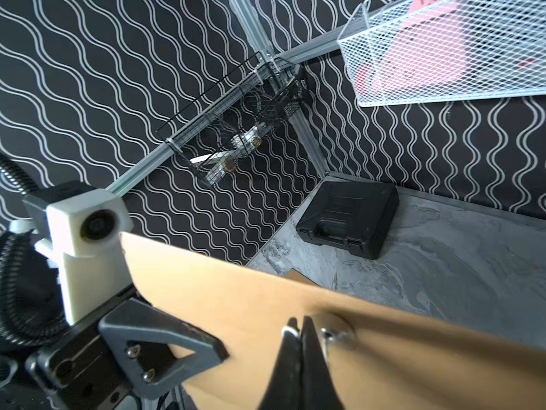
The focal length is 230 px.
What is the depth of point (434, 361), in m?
0.088
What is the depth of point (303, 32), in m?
0.571
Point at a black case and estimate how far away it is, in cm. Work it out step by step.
Location: (349, 214)
Edge pixels: (311, 202), (390, 224)
Apparent size = sqrt((390 - 311)^2 + (224 - 202)^2) = 82 px
True size: about 23.0 cm
Distance = focal length * true size / apparent size = 230 * 23.0 / 82 = 64.5 cm
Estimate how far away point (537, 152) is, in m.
0.392
